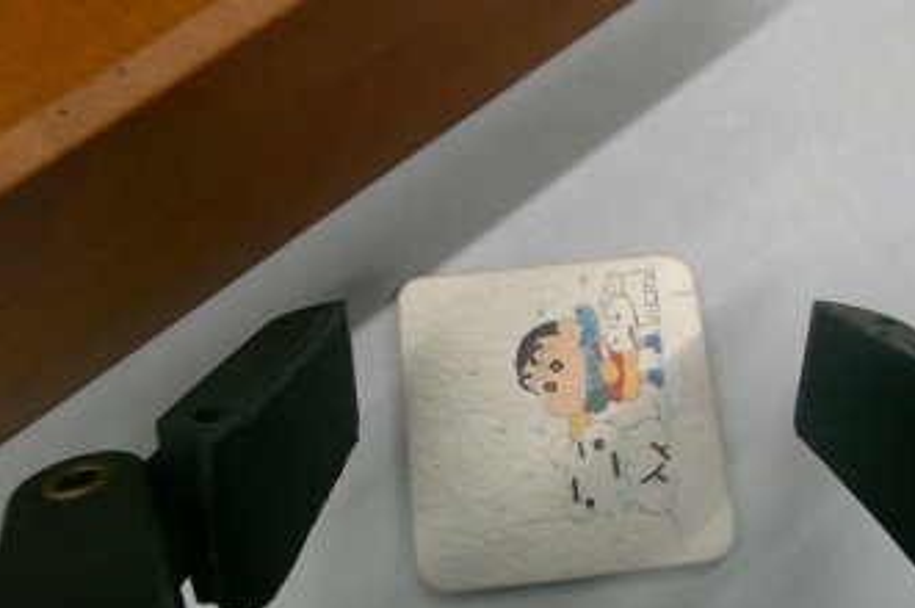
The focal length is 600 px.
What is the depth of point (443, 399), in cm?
11.1
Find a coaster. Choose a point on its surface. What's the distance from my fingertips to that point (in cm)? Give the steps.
Where the fingertips would meet: at (592, 342), depth ≈ 11.2 cm
Coaster: at (570, 468), depth ≈ 10.9 cm
Forward = object depth - fingertip depth = 10.9 - 11.2 = -0.3 cm
Right of the fingertips ≈ -0.4 cm
Down from the fingertips ≈ 2.3 cm
Total distance = √(forward² + right² + down²) = √((-0.3)² + (-0.4)² + 2.3²) = 2.4 cm
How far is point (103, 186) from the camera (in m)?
0.078
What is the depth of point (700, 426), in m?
0.111
